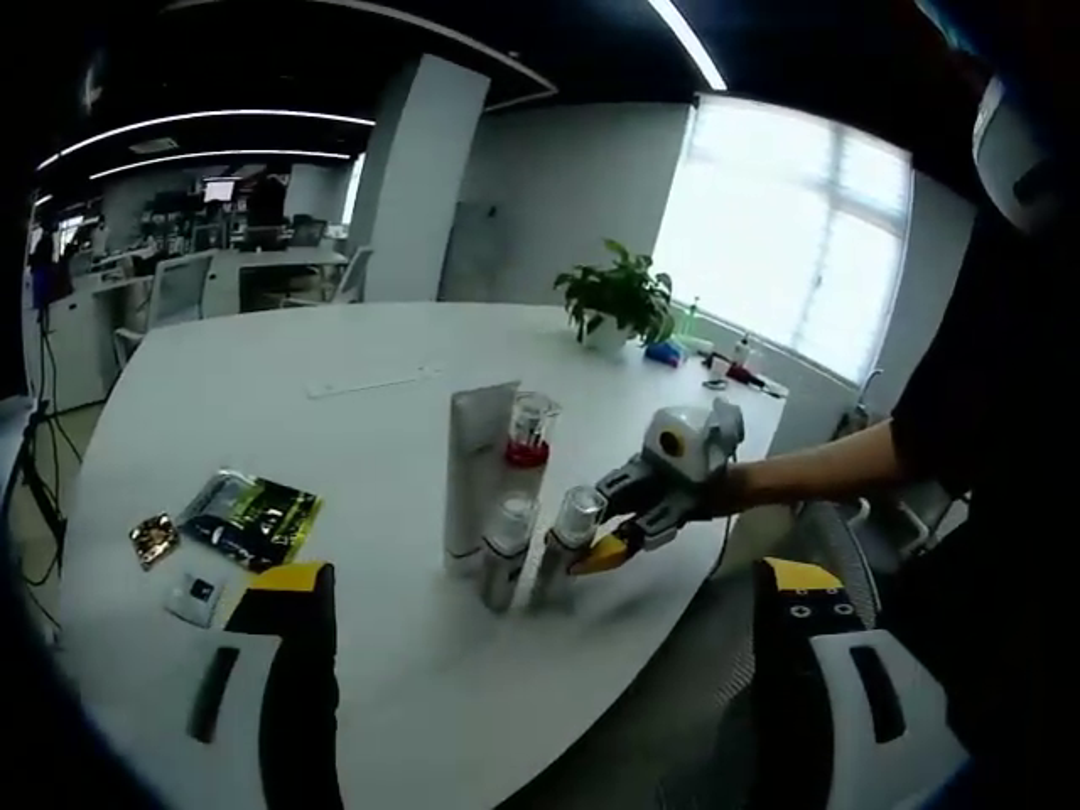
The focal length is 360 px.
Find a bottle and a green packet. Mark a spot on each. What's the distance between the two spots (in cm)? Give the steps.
Bottle: pixel (508, 532), depth: about 23.4 cm
Green packet: pixel (253, 518), depth: about 25.7 cm
Difference across the image: about 27.2 cm
Depth difference = 25.7 - 23.4 = 2.3 cm
Distance = sqrt(difference across the image^2 + depth difference^2) = sqrt(27.2^2 + 2.3^2) = 27.3 cm
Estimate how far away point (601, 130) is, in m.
2.46
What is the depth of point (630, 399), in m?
0.83
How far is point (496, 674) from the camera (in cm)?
21.7
